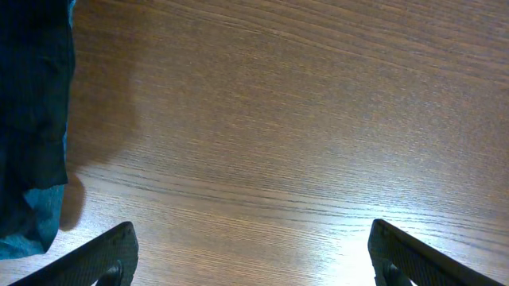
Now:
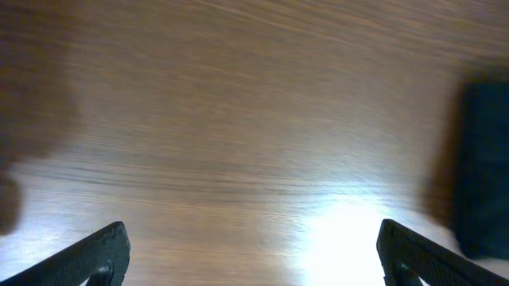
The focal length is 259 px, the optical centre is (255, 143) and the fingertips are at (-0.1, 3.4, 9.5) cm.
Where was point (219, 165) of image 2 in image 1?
[262, 181]
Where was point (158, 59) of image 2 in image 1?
[213, 78]
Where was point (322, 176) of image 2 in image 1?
[366, 200]
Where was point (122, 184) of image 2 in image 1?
[171, 193]
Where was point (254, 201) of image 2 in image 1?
[295, 219]
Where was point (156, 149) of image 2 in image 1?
[204, 162]
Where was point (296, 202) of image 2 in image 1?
[337, 224]
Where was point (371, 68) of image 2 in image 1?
[425, 92]
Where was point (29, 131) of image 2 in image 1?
[97, 139]
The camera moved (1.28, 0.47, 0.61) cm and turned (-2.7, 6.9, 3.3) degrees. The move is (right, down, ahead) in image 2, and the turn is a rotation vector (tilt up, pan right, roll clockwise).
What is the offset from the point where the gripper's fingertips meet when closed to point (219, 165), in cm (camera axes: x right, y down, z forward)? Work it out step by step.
In image 1: (262, 181)
Lens distortion: small
With the camera's turn undone = (262, 181) rotated by (2.7, -6.9, -3.3) degrees = (233, 169)
Parallax in x = 233 - 219 = 14 px
Pixels from centre = 233 - 255 = -22 px
Depth = (focal length * move right - pixels from centre * move ahead) / parallax = (259 * 1.28 - (-22) * 0.61) / 14 = (331.52 - (-13.42)) / 14 = 344.94 / 14 = 24.6 cm
Right of the camera = (x - centre x) * depth / focal length = (219 - 255) * 24.6 / 259 = -3.4 cm
Down from the camera = (y - centre y) * depth / focal length = (165 - 143) * 24.6 / 259 = 2.1 cm
Offset = (right, down, depth) - fingertips = (-3.4, 2.1, 24.6) - (-0.1, 3.4, 9.5) = (-3.3, -1.3, 15.1) cm
Between the fingers? no
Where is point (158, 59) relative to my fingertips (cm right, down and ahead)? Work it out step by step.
In image 1: (213, 78)
Lens distortion: small
With the camera's turn undone = (213, 78) rotated by (2.7, -6.9, -3.3) degrees = (175, 66)
Parallax in x = 175 - 158 = 17 px
Pixels from centre = 175 - 255 = -80 px
Depth = (focal length * move right - pixels from centre * move ahead) / parallax = (259 * 1.28 - (-80) * 0.61) / 17 = (331.52 - (-48.8)) / 17 = 380.32 / 17 = 22.4 cm
Right of the camera = (x - centre x) * depth / focal length = (158 - 255) * 22.4 / 259 = -8.4 cm
Down from the camera = (y - centre y) * depth / focal length = (59 - 143) * 22.4 / 259 = -7.3 cm
Offset = (right, down, depth) - fingertips = (-8.4, -7.3, 22.4) - (-0.1, 3.4, 9.5) = (-8.3, -10.7, 12.9) cm
Between the fingers? no
